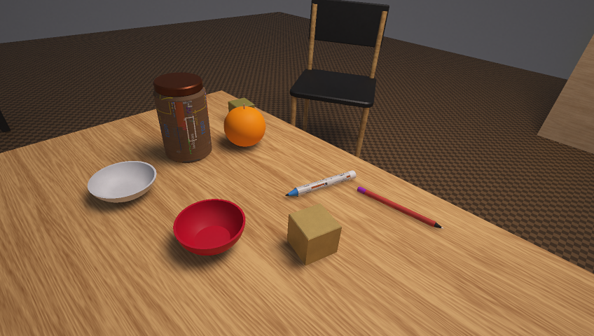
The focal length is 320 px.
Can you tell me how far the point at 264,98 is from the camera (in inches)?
105.97

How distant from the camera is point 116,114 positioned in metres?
2.295

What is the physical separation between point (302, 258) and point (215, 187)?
0.671 feet

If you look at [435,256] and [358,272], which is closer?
[358,272]

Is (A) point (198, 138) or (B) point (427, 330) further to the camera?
(A) point (198, 138)

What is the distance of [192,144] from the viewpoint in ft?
1.833

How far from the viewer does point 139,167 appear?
0.532 m

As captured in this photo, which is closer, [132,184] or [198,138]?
[132,184]

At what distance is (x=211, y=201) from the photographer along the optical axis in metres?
0.451

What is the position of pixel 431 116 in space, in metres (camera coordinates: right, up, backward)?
(1.104, 0.421, -2.592)

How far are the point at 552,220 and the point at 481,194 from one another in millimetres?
337

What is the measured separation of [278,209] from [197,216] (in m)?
0.121

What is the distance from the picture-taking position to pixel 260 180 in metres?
0.553

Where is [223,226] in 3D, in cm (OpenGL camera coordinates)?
(-10.6, -8.4, -45.3)

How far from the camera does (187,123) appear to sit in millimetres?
533

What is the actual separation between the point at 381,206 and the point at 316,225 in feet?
0.524

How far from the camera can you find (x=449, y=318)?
364 millimetres
